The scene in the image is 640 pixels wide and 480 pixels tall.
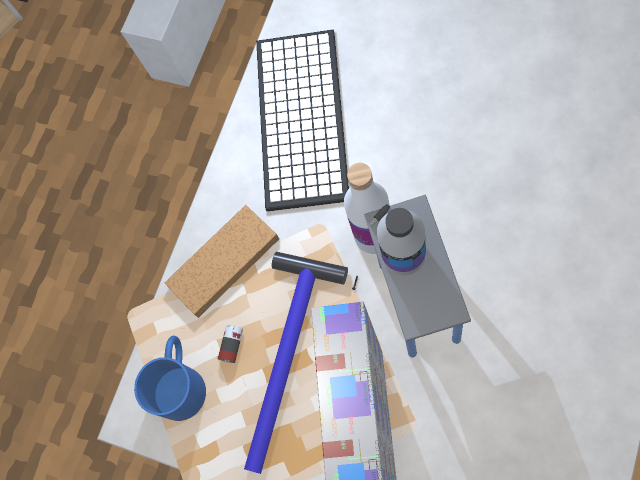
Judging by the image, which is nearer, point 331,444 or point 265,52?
point 331,444

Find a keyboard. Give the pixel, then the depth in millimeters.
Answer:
(301, 121), 1228 millimeters

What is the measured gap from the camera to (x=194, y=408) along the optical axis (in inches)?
43.17

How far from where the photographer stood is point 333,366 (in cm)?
81.2

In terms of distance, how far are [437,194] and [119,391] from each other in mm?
556

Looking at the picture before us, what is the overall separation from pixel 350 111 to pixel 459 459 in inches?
21.74

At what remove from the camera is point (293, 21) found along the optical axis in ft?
4.283

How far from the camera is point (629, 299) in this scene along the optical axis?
1082mm

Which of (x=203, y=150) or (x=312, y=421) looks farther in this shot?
(x=203, y=150)

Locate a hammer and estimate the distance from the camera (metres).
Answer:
[288,345], 1.105 metres

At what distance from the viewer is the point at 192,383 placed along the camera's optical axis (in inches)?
41.92

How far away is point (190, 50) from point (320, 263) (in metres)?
1.306

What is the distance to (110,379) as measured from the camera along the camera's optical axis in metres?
2.053

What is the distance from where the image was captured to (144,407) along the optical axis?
1050 mm

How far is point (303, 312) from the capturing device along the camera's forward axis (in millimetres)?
1123

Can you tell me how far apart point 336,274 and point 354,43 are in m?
0.402

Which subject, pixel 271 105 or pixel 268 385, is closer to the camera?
pixel 268 385

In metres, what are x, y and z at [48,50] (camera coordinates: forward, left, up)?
(2.419, 0.844, 0.589)

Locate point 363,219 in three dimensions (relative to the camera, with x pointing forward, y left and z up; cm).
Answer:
(102.2, -5.7, 2.7)
